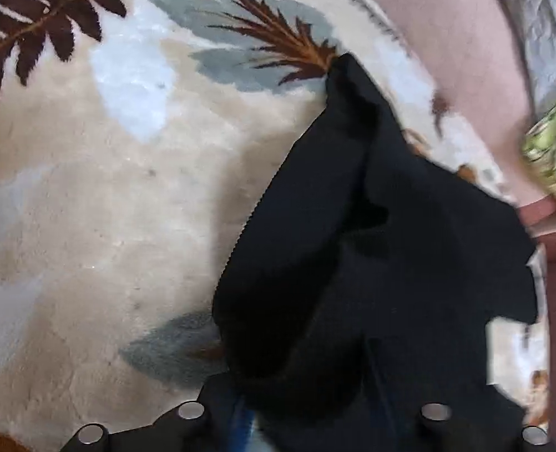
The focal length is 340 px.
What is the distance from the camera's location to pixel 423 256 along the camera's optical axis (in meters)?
0.202

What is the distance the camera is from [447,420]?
6.2 centimetres

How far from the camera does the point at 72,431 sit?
0.248 feet

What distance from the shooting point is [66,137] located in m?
0.101

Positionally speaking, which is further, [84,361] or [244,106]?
[244,106]

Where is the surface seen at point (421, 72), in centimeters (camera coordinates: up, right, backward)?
(20.5, 17.9, -38.5)

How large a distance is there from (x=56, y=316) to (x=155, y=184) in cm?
5.8

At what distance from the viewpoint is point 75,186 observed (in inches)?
3.94

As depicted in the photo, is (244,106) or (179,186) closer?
(179,186)

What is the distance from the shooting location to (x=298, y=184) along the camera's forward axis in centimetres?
14.5

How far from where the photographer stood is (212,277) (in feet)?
0.413

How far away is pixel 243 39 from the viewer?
0.564ft

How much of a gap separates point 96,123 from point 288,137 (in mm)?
94

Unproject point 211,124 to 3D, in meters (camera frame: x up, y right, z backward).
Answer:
(0.045, -0.029, -0.143)

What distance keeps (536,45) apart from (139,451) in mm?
631

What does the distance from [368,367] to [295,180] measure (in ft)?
0.274

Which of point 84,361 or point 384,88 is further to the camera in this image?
point 384,88

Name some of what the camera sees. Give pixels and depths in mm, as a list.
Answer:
- leaf-patterned blanket [39,237]: 88 mm
